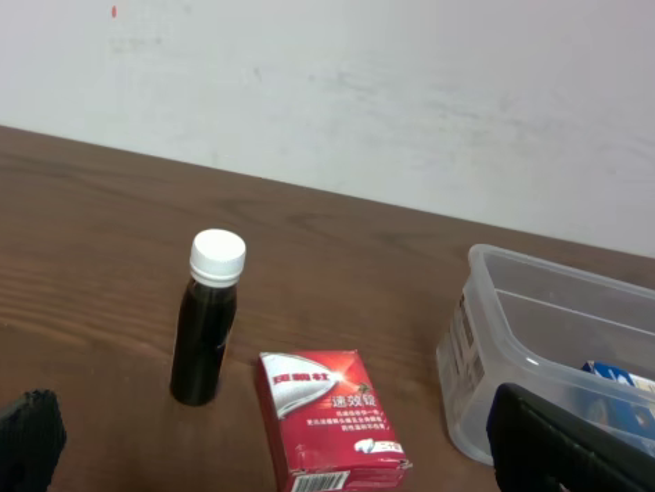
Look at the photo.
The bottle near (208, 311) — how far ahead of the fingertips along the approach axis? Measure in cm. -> 13.9
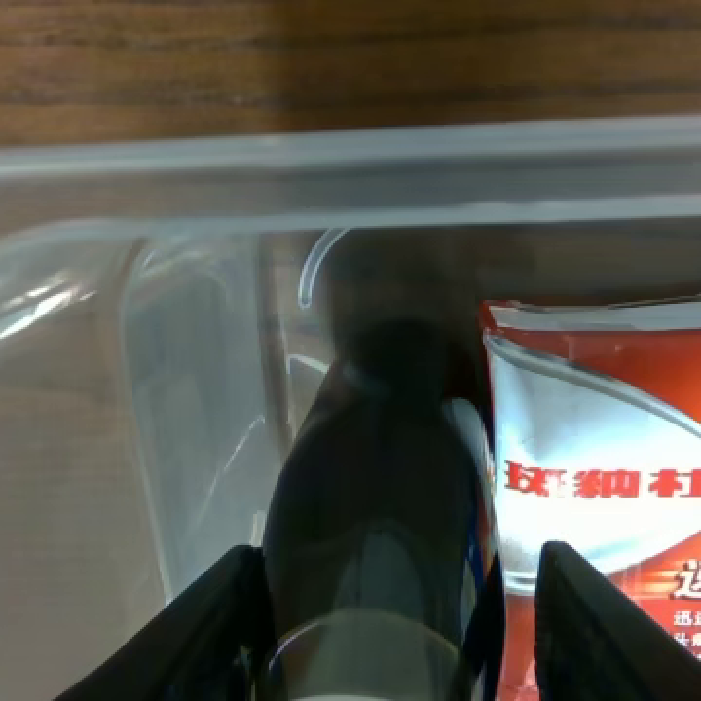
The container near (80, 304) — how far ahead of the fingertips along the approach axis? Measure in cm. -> 6.2
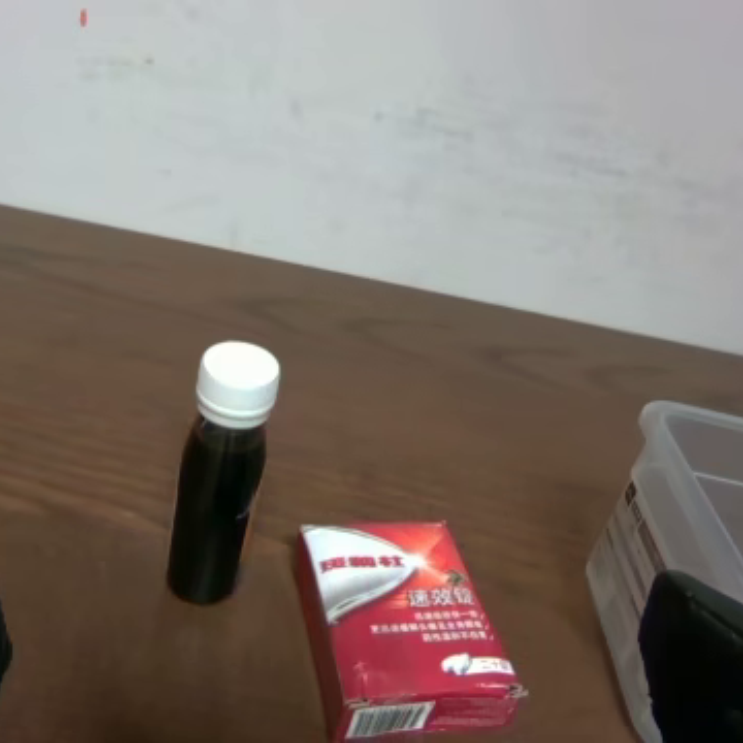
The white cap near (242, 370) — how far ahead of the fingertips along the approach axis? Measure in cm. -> 14.4
